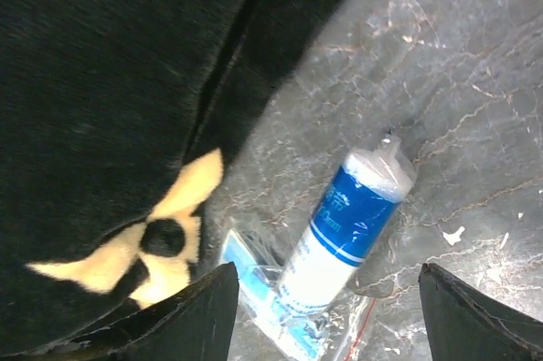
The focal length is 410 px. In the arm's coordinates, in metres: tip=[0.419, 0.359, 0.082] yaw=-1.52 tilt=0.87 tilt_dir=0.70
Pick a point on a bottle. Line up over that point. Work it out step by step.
Bottle: pixel (371, 184)
Where the gripper would land: (407, 233)
Error right in the image ≈ 0.000 m
Error up in the image ≈ 0.029 m
Image right, in the arm's axes = (cos(yaw), sin(yaw)) = (cos(-1.52), sin(-1.52)) = (0.051, -0.999)
Image up, in the arm's axes = (-sin(yaw), cos(yaw)) = (0.999, 0.051)
Move = error right · image right + error up · image up = 0.000 · (0.051, -0.999) + 0.029 · (0.999, 0.051) = (0.029, 0.001) m
New position = tip + move = (0.419, 0.359) + (0.029, 0.001) = (0.448, 0.360) m
Distance to move = √(0.029² + 0.001²) = 0.029 m
Lined up to begin with (within 0.02 m)? 0.029 ≥ 0.02, so no
